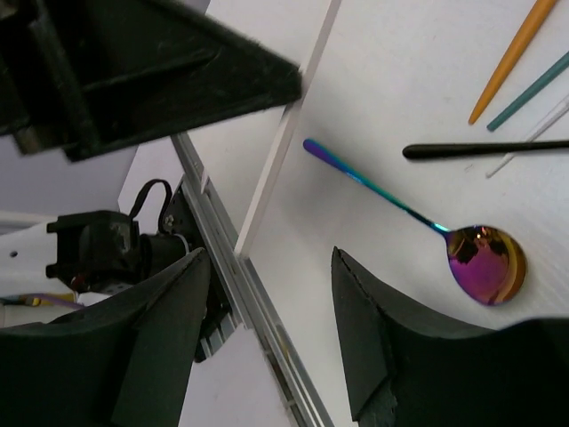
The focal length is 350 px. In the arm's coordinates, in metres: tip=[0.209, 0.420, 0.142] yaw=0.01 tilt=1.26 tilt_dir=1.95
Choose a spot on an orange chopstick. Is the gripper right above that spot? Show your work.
Orange chopstick: at (536, 15)
Spot straight below the gripper: (414, 270)
Offset right in the picture ≈ 0.087 m
Offset up in the picture ≈ 0.134 m
Picture right, in the arm's axes = (cos(yaw), sin(yaw)) = (cos(0.01), sin(0.01)) = (1.000, 0.010)
Picture up, in the arm's axes = (-sin(yaw), cos(yaw)) = (-0.010, 1.000)
Move = offset right × picture right + offset up × picture up = 0.087 × (1.000, 0.010) + 0.134 × (-0.010, 1.000) = (0.086, 0.135) m
Goal = tip + move = (0.209, 0.420) + (0.086, 0.135) = (0.295, 0.555) m
Distance to move = √(0.086² + 0.135²) = 0.160 m
Lined up (within 0.02 m)? 0.160 ≥ 0.02, so no
